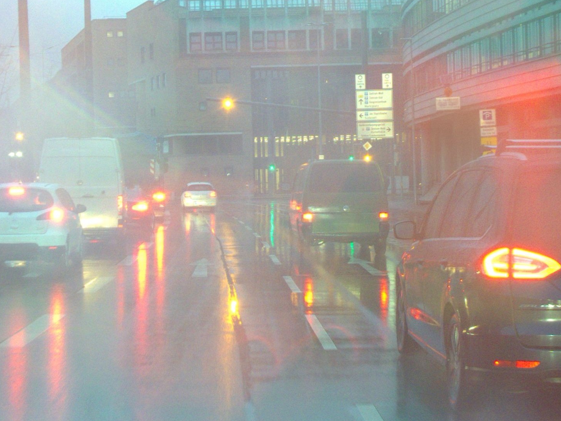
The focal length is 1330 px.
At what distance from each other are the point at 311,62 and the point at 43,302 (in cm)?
5845

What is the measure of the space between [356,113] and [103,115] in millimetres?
15091

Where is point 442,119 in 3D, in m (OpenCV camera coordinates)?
(6.66, -3.72, 54.74)

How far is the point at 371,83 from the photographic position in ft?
260

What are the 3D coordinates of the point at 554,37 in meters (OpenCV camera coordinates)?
(7.65, -4.79, 37.21)

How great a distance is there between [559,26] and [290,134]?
34.7 metres

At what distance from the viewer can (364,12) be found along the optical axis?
258 ft

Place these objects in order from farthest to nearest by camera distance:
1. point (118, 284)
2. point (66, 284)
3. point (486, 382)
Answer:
point (118, 284), point (66, 284), point (486, 382)

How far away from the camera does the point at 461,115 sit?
54695 mm

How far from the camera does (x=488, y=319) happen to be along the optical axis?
7.58 meters

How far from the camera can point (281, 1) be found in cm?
7877

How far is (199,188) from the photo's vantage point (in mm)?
65757

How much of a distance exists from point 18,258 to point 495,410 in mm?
15545

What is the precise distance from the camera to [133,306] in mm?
29183

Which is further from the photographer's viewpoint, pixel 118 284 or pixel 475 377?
pixel 118 284

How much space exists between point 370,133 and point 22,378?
58806 millimetres

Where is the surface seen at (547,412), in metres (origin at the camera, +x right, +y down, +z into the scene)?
(1.49, 1.12, 7.44)

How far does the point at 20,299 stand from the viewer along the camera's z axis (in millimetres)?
21996

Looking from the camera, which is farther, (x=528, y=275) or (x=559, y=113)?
(x=559, y=113)

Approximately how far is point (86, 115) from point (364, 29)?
17237 millimetres

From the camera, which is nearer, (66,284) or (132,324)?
(66,284)

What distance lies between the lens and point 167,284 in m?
52.6

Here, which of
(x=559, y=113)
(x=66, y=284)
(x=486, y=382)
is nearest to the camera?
(x=486, y=382)
